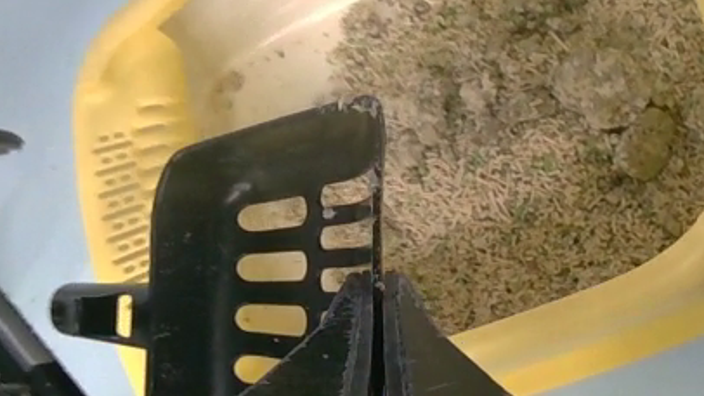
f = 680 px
- required jaw opening for the clumps at (642,139): 3.6 cm
- measured distance the clumps at (642,139) to the scoop at (271,257): 21.5 cm
- the clumps at (642,139) z distance from camera: 33.0 cm
